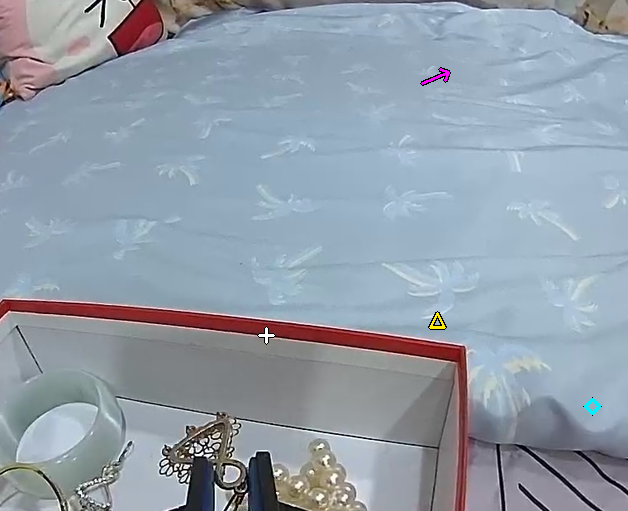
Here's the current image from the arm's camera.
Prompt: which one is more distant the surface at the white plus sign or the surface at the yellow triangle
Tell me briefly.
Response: The surface at the yellow triangle is the farther one.

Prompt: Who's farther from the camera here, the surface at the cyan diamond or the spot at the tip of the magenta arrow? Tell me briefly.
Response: The spot at the tip of the magenta arrow is the farther one.

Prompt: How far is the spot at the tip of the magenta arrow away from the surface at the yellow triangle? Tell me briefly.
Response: Estimated: 451 mm.

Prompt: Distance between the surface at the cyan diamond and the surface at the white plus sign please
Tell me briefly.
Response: Estimated: 149 mm.

